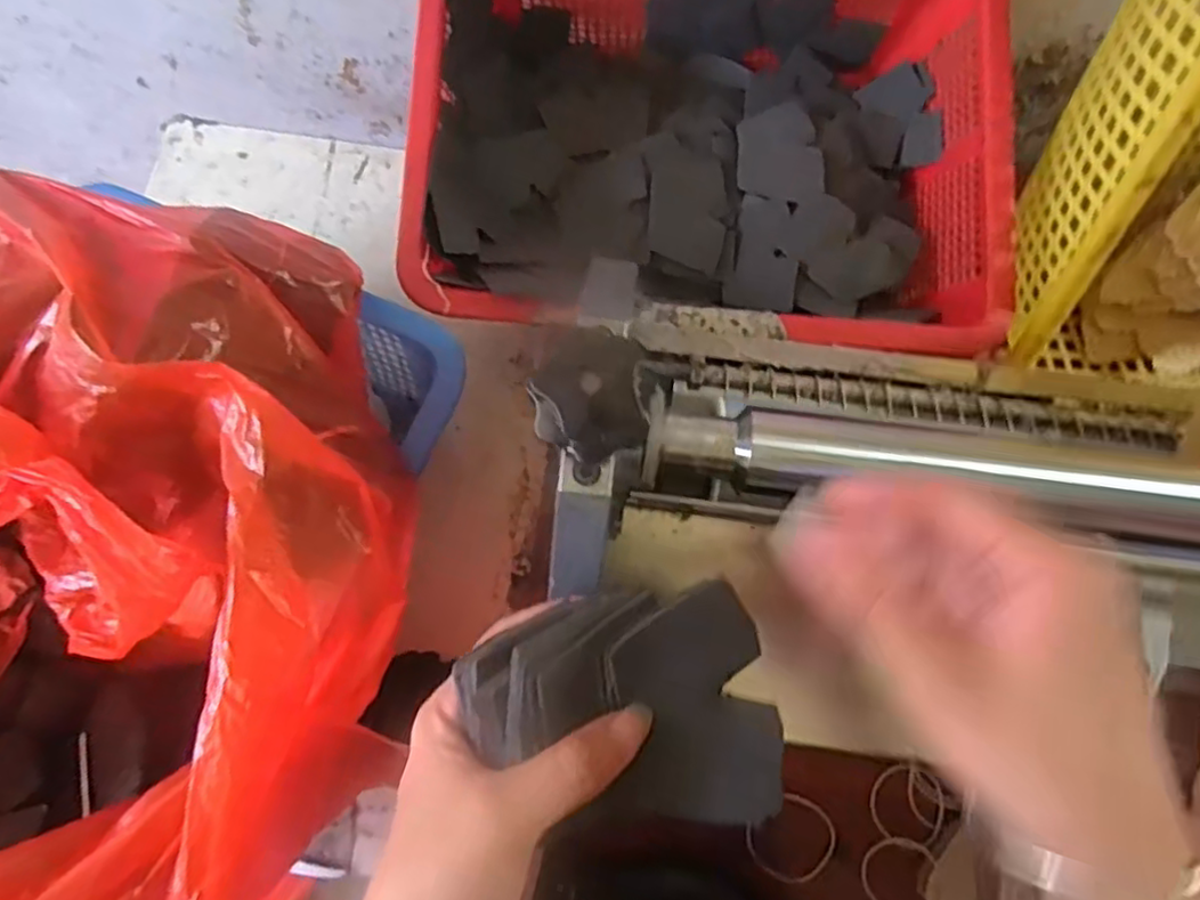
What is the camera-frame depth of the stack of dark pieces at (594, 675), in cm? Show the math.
Edge pixels: (457, 720), (782, 722)
True size across the view ≈ 11.1 cm
Size in the image = √((782 - 457)² + (722 - 720)²) = 325 px
Focal length ≈ 730 px
Distance = focal length × true size / size in the image = 730 × 11.1 / 325 = 24.9 cm
